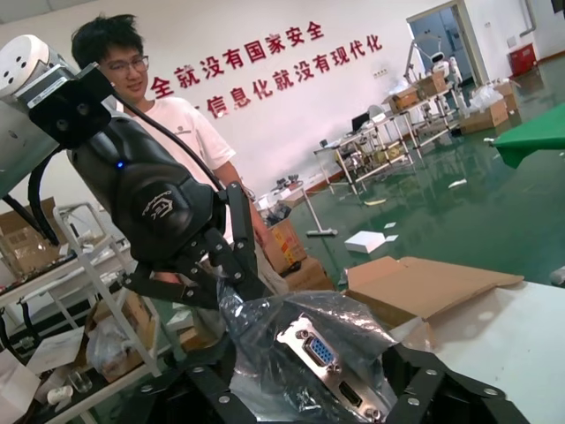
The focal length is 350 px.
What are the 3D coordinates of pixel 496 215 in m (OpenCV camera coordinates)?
(1.414, 0.007, 2.286)

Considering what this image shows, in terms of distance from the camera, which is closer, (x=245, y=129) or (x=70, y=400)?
(x=70, y=400)

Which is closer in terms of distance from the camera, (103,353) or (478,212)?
(103,353)

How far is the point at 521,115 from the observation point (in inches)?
159.70

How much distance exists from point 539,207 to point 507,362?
211.0 cm

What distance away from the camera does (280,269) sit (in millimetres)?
1997

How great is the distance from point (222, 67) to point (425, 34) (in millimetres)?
3105

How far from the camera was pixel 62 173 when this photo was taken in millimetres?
4098

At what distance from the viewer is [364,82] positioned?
217.50 inches

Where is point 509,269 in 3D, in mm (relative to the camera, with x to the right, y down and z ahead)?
(1135, 281, 1726)

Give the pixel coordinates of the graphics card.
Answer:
(334, 370)

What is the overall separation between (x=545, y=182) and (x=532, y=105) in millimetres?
2418

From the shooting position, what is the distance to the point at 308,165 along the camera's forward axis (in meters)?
5.30

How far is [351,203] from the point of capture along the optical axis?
13.056 ft

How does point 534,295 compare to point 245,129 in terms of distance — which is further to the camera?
point 245,129

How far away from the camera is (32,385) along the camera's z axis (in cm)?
165.3

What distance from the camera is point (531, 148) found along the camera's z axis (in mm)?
1285

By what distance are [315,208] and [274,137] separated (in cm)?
140.9
